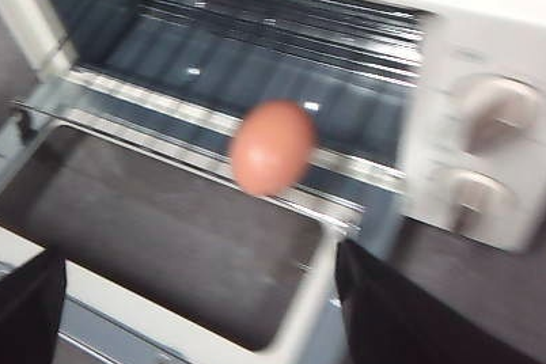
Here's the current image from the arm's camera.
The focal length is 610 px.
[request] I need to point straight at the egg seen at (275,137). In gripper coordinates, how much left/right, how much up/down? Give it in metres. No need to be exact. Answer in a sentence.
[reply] The in-plane displacement from the gripper axis to the egg seen at (275,137) amounts to 0.04 meters to the right and 0.07 meters down.
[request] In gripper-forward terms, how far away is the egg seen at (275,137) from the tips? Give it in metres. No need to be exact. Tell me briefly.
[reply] Something like 0.23 meters.
